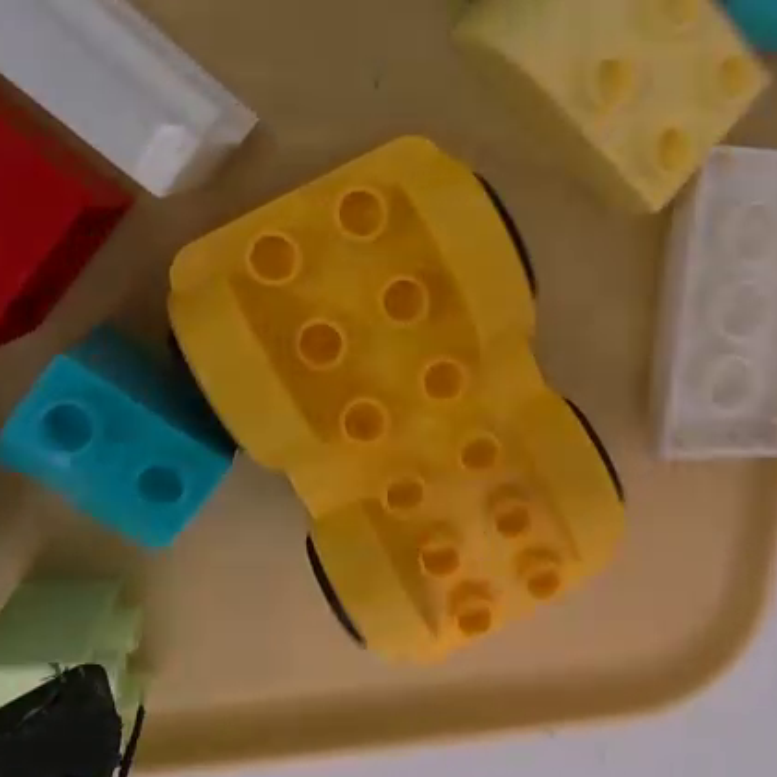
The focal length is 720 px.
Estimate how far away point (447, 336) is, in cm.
12.9
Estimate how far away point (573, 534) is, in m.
0.14
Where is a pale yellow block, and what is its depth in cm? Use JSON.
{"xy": [622, 83], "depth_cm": 12.4}
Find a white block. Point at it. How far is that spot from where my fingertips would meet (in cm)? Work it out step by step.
Where the fingertips would meet: at (466, 711), depth ~ 9.5 cm
White block: at (752, 305), depth ~ 15.4 cm
Ahead = object depth - fingertip depth = 15.4 - 9.5 = 5.9 cm
Right of the fingertips ~ 6.2 cm
Down from the fingertips ~ -6.5 cm
Straight-line distance = sqrt(ahead**2 + right**2 + down**2) = sqrt(5.9**2 + 6.2**2 + (-6.5)**2) = 10.7 cm
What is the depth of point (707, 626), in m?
0.19
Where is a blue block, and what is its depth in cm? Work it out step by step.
Location: (117, 438)
Edge pixels: (37, 380), (217, 486)
Size in the image = sqrt((217 - 37)**2 + (486 - 380)**2) = 209 px
Real size ~ 3.2 cm
Distance = focal length * real size / size in the image = 720 * 3.2 / 209 = 11.0 cm
